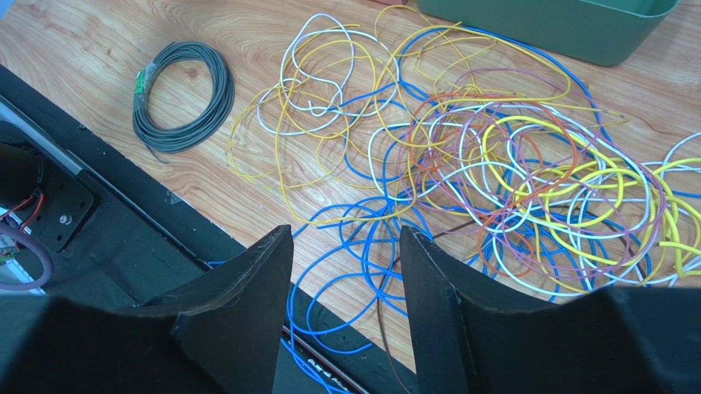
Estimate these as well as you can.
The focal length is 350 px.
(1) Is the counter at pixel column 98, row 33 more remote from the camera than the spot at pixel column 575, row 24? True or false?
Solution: True.
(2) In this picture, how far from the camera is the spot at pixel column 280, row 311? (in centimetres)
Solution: 12.5
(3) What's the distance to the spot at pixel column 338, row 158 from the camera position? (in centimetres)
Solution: 31.5
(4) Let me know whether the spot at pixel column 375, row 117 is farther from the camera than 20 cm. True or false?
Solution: True.
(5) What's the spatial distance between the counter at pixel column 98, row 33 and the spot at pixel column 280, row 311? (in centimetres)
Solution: 48.3
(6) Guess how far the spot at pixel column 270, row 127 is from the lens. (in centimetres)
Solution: 34.0
